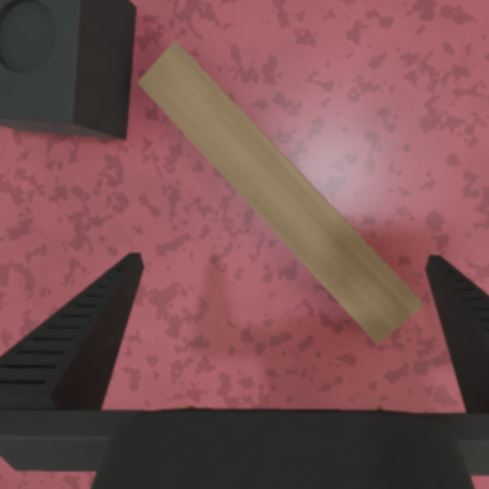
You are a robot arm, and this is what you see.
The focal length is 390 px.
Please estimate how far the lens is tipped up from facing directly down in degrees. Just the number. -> 17
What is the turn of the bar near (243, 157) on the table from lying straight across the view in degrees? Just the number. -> 46
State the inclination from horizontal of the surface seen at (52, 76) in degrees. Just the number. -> 0
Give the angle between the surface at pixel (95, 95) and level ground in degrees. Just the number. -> 90
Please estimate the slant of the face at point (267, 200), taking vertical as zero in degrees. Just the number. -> 90
